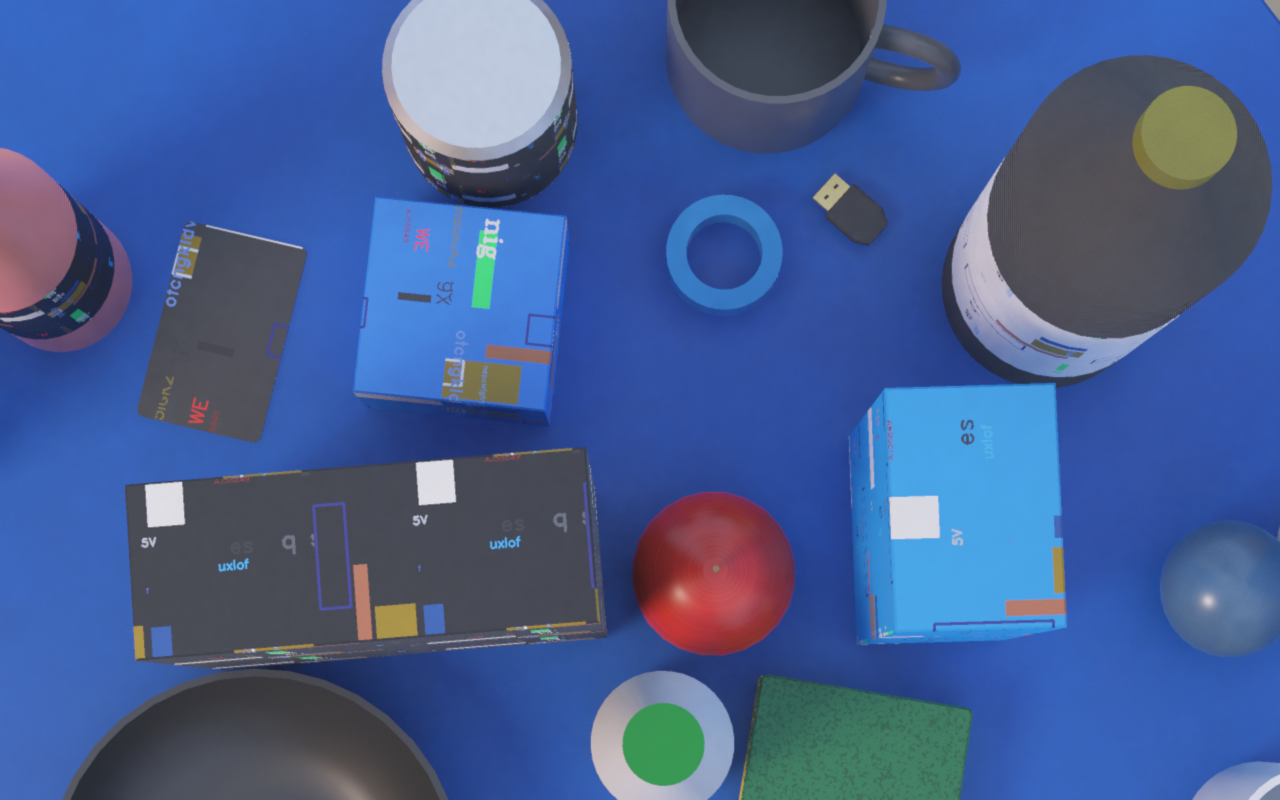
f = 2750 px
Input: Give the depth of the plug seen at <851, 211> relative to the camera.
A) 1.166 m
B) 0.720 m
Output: A
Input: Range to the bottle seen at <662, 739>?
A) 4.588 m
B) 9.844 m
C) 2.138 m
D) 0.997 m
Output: D
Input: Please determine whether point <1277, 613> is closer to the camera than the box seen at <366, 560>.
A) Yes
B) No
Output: B
